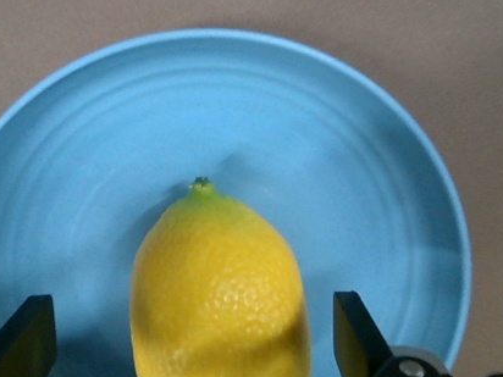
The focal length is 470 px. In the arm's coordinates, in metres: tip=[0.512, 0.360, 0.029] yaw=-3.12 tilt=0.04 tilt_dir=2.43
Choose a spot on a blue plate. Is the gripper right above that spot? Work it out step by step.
Blue plate: at (54, 150)
Spot straight below the gripper: (195, 299)
Error right in the picture: about -0.049 m
Error up in the picture: about 0.051 m
Picture right, in the arm's axes = (cos(yaw), sin(yaw)) = (cos(-3.12), sin(-3.12)) = (-1.000, -0.022)
Picture up, in the arm's axes = (-sin(yaw), cos(yaw)) = (0.022, -1.000)
Move = error right * picture right + error up * picture up = -0.049 * (-1.000, -0.022) + 0.051 * (0.022, -1.000) = (0.050, -0.050) m
Target = tip + move = (0.512, 0.360) + (0.050, -0.050) = (0.562, 0.310) m
Length of the move = sqrt(0.050^2 + (-0.050)^2) = 0.071 m
Lined up (within 0.02 m)? 0.071 >= 0.02, so no
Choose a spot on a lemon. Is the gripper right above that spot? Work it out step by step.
Lemon: at (220, 301)
Spot straight below the gripper: (195, 299)
Error right in the picture: about 0.008 m
Error up in the picture: about 0.013 m
Picture right, in the arm's axes = (cos(yaw), sin(yaw)) = (cos(-3.12), sin(-3.12)) = (-1.000, -0.022)
Picture up, in the arm's axes = (-sin(yaw), cos(yaw)) = (0.022, -1.000)
Move = error right * picture right + error up * picture up = 0.008 * (-1.000, -0.022) + 0.013 * (0.022, -1.000) = (-0.008, -0.013) m
Target = tip + move = (0.512, 0.360) + (-0.008, -0.013) = (0.504, 0.347) m
Length of the move = sqrt((-0.008)^2 + (-0.013)^2) = 0.015 m
Lined up (within 0.02 m)? 0.015 < 0.02, so yes
